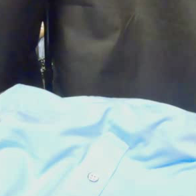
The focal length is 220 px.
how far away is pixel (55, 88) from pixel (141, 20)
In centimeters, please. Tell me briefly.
~22.7 centimetres

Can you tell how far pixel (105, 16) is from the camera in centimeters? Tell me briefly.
37.8 centimetres or so.

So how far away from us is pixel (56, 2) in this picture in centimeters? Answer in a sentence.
I'd estimate 36.0 centimetres.

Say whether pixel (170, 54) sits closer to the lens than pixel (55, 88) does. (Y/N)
Y

